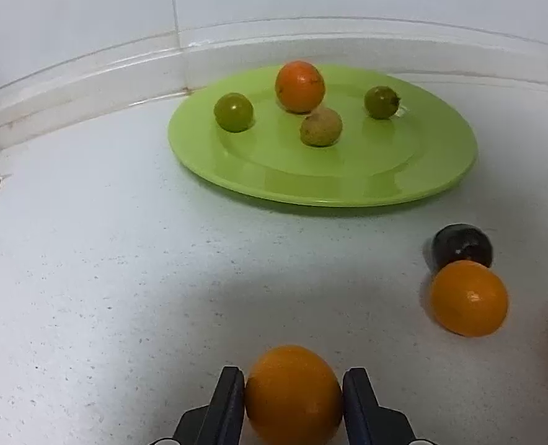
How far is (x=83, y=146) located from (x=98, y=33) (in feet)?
0.38

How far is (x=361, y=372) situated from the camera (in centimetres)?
10.6

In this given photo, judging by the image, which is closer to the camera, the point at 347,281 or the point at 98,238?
the point at 347,281

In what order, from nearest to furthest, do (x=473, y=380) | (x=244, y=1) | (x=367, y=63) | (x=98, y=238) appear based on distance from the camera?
(x=473, y=380), (x=98, y=238), (x=244, y=1), (x=367, y=63)

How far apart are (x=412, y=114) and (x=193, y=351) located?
0.25 meters

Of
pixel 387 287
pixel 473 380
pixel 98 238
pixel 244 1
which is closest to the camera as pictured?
pixel 473 380

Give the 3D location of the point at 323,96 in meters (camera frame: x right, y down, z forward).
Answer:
(0.038, -0.101, 0.291)

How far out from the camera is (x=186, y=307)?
0.543 ft

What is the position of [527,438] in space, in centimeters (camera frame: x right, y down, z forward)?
(10.1, 8.2, 10.8)

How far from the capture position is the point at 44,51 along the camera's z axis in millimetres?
295

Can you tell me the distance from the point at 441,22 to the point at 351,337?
0.41 meters

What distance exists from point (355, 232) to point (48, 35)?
33.1cm

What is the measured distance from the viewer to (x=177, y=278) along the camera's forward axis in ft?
0.59

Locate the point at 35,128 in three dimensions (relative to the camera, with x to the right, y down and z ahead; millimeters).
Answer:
(-240, -104, 325)

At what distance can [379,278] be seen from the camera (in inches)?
6.85

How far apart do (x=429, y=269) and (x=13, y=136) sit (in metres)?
0.39

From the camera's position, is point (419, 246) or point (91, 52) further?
point (91, 52)

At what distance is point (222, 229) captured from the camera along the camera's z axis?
204 millimetres

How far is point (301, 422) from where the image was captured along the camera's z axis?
0.10 metres

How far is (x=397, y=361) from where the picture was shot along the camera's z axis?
0.14 metres

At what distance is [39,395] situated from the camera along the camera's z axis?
0.13 metres

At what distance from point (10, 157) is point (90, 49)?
128mm

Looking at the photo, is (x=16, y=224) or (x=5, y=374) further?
(x=16, y=224)
